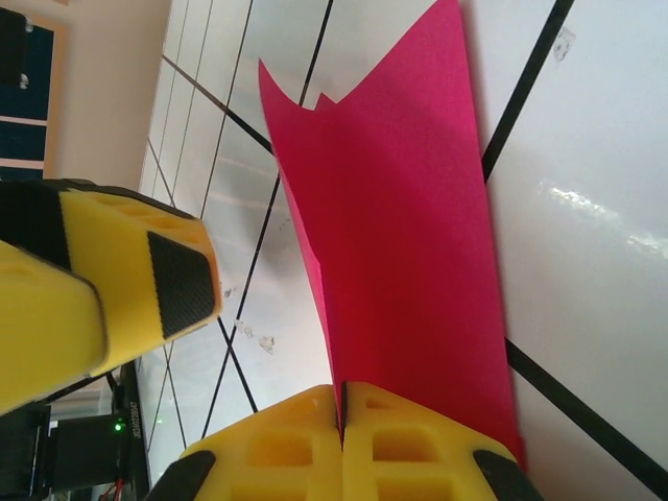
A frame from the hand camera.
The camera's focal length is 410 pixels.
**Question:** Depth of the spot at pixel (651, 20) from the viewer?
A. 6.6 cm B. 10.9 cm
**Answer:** A.

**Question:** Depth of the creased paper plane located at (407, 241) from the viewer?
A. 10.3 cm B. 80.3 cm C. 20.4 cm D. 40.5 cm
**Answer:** A.

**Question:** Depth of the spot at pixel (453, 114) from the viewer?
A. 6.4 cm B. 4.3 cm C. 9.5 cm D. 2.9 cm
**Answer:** C.

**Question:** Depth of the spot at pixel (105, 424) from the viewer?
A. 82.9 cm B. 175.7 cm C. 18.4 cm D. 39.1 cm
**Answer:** D.

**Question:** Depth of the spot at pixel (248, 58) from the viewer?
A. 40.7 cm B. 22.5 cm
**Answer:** B.

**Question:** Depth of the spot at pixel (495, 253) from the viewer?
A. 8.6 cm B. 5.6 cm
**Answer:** A.

